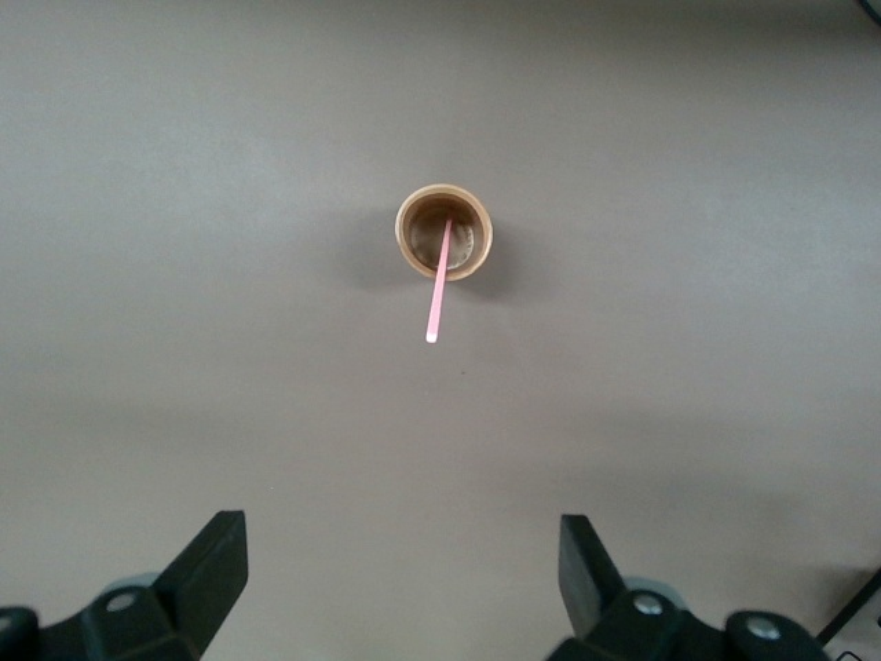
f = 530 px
Q: In the wrist-mounted camera's picture, how far above or below the tool's aim does the tan cup at (460, 207) appear? (in cm) Answer in a sentence.
A: Move 13.7 cm up.
Q: Check the distance from my fingertips to the pink chopstick at (445, 247). (in cm) Answer in a sentence.
A: The pink chopstick at (445, 247) is 36.9 cm away.
Q: How big is the sideways gap from the hand to the tan cup at (460, 207), and which way? (in cm) Tell me briefly.
A: Roughly 2.9 cm right for the tan cup at (460, 207).
Q: How much farther forward along the gripper's pointing direction is the tan cup at (460, 207) than the fingertips? (in cm) Tell me briefly.
A: 35.4 cm forward.
